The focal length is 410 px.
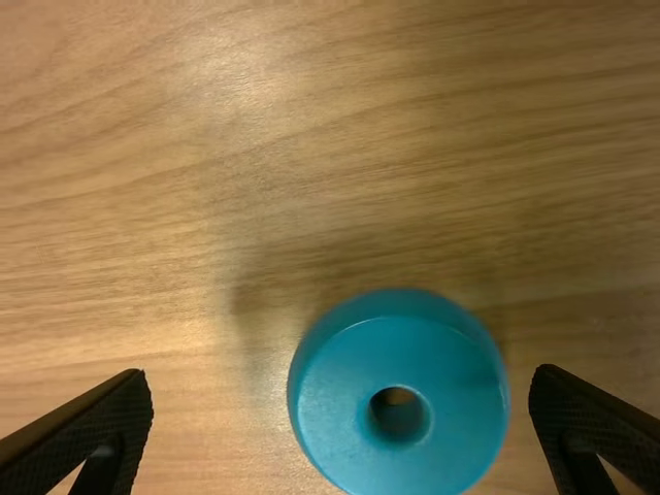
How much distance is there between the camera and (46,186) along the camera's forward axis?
0.411ft

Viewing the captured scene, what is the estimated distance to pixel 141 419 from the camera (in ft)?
0.26

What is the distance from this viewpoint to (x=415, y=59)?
0.356 ft

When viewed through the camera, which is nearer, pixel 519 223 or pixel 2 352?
pixel 519 223

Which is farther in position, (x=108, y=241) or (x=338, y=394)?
(x=108, y=241)

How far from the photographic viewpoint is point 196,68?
0.12m

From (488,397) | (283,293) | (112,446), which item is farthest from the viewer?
(283,293)

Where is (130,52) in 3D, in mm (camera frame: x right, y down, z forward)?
(-59, -56, 116)

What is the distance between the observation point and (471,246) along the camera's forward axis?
116 millimetres

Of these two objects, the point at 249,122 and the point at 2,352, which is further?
the point at 2,352

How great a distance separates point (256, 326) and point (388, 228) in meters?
0.05

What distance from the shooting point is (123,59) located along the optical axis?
11.6 cm

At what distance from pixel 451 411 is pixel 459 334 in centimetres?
2.1

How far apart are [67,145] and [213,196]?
0.159 feet

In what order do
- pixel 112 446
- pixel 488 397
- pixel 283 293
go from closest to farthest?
pixel 112 446 → pixel 488 397 → pixel 283 293

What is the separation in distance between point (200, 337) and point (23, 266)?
0.208ft

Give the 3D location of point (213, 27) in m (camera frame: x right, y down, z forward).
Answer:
(-0.034, -0.061, 0.112)

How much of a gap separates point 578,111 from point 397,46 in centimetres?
5.1

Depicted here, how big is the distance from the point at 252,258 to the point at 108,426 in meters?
0.06

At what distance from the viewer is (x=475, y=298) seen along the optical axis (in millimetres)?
119

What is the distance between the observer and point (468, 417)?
10.2cm

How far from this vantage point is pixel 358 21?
0.11 metres

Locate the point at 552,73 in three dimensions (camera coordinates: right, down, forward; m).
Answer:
(0.058, -0.046, 0.106)
